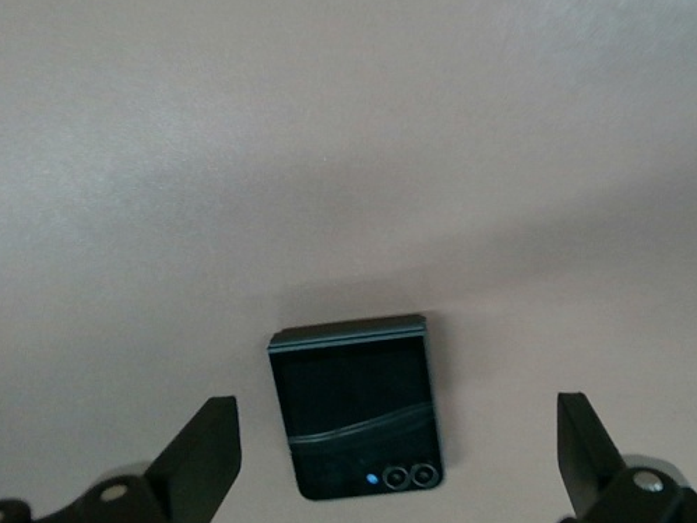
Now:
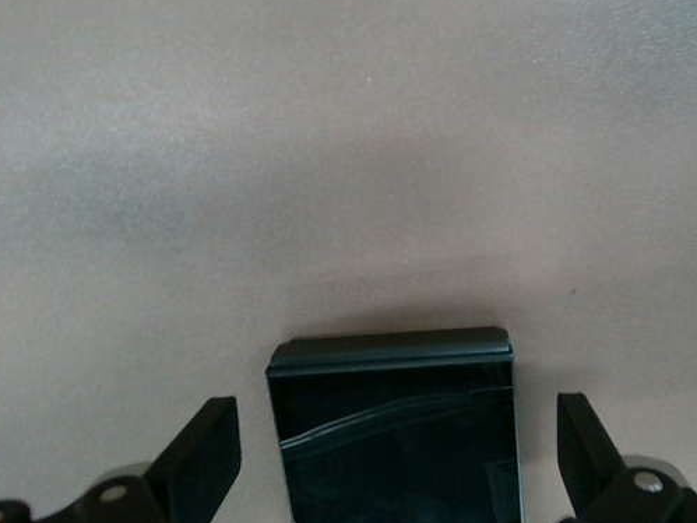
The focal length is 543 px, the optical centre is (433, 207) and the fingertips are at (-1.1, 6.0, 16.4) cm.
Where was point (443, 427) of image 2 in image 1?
[384, 381]
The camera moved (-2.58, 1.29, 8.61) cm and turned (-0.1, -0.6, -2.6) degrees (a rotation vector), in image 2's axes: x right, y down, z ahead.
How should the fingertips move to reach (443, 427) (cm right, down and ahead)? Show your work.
Same point in image 1: (384, 381)
Lens distortion: small
With the camera's turn undone = (384, 381) rotated by (0.1, 0.6, 2.6) degrees = (382, 378)
Parallax in x = 382 - 443 = -61 px
Pixels from centre = 382 - 433 = -51 px
Depth = (focal length × move right - pixels from centre × move ahead) / parallax = (543 × (-2.58) - (-51) × 8.61) / (-61) = (-1400.94 - (-439.11)) / (-61) = -961.83 / (-61) = 15.8 cm
Right of the camera = (x - centre x) × depth / focal length = (443 - 433) × 15.8 / 543 = 0.3 cm
Down from the camera = (y - centre y) × depth / focal length = (427 - 207) × 15.8 / 543 = 6.4 cm
From the fingertips = (right, down, depth) - fingertips = (0.3, 6.4, 15.8) - (-1.1, 6.0, 16.4) = (1.4, 0.4, -0.6) cm
Would the fingertips close on that exact spot? yes
